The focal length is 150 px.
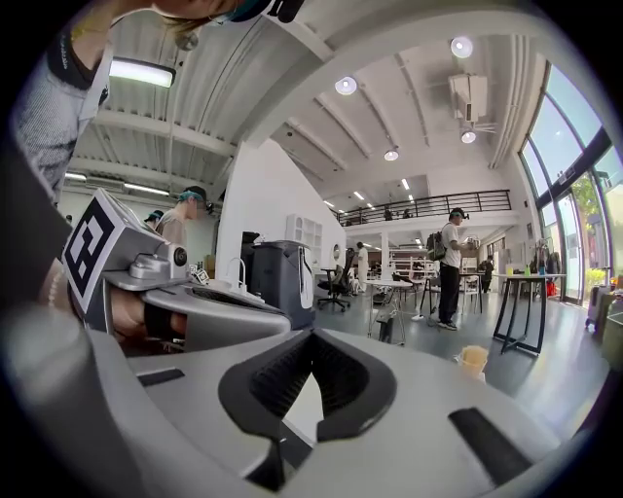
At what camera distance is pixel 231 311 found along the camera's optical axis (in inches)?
3.71

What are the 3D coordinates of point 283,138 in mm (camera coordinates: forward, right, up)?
(5229, -1206, 4765)

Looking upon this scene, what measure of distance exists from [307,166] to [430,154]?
584.5cm

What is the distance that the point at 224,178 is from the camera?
97.03 inches

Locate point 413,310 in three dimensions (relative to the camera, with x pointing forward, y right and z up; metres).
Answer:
(2.353, 1.892, -1.105)

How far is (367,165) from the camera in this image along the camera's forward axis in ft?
21.018

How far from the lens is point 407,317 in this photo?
204.8cm

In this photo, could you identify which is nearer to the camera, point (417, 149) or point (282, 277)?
point (282, 277)

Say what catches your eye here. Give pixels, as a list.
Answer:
- cup (474,360)

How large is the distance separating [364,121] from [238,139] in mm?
5119

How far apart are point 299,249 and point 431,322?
87.49 inches

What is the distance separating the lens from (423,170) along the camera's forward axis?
194.58 inches

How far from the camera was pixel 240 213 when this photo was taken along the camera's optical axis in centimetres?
166.2

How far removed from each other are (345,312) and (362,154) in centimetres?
698.7

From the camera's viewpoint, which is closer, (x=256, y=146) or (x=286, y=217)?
(x=256, y=146)

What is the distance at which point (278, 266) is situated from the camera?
1584 mm

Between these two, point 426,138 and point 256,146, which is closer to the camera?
point 256,146

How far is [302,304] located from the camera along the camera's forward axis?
1.747 m
